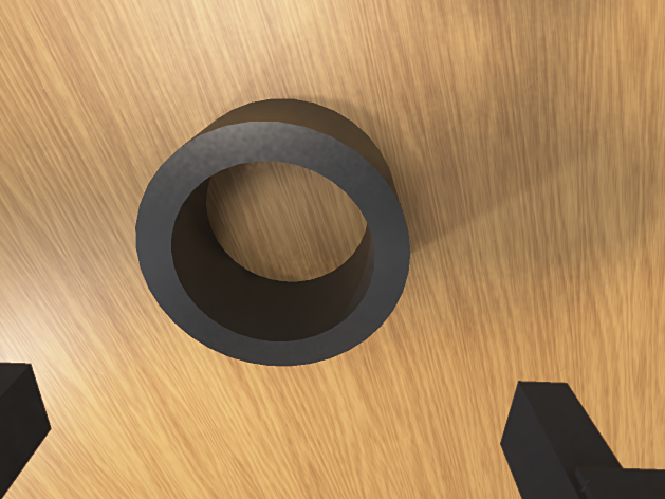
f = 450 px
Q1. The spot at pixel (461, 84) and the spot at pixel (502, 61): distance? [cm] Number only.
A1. 1.7

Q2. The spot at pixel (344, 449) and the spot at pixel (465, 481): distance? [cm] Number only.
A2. 8.4

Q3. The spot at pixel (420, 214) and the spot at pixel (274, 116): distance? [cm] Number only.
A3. 8.8

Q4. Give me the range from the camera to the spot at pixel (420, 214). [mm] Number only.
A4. 212

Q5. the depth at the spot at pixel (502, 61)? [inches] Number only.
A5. 7.1

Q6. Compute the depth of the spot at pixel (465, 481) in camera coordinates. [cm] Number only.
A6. 29.5

